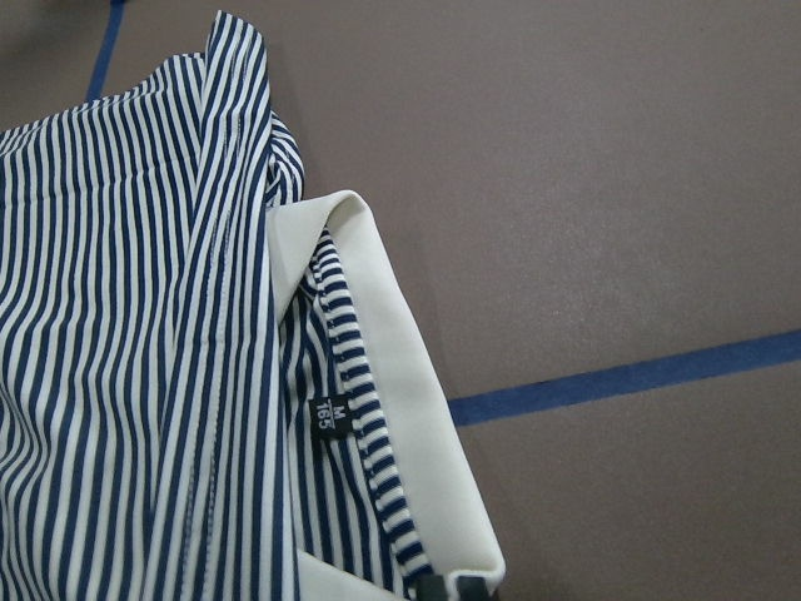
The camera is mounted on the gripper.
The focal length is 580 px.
To grasp the small dark label, what opening width is needed (centimeters)?
Answer:
1.4 cm
I'd like the distance from the camera to the small dark label. Give it in centimeters.
Answer:
18.9 cm
